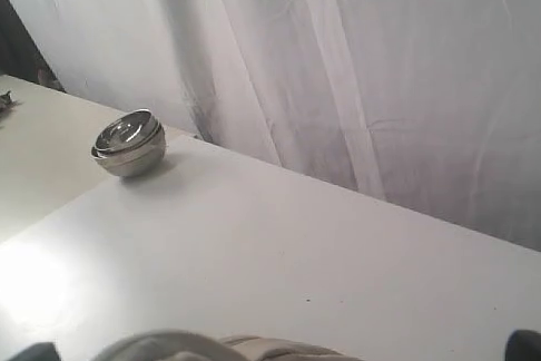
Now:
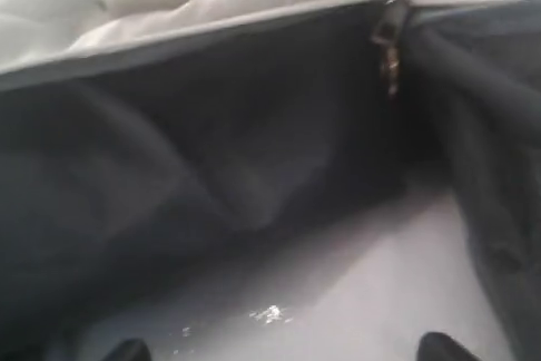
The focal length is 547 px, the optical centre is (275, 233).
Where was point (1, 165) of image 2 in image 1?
out of view
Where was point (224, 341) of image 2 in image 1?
out of view
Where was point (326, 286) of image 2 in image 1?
out of view
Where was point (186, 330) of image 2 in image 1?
out of view
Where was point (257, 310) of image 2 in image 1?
out of view
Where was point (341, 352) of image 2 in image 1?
out of view
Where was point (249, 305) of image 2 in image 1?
out of view
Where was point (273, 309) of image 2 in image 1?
out of view
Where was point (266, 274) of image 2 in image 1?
out of view
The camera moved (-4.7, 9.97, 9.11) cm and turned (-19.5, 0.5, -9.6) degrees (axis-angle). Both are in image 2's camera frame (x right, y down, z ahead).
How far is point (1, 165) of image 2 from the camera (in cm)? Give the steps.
Match in image 1: out of view, so can't triangulate
Estimated depth ~ 21.8 cm
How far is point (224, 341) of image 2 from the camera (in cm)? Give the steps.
Match in image 1: out of view, so can't triangulate
Estimated depth ~ 25.6 cm
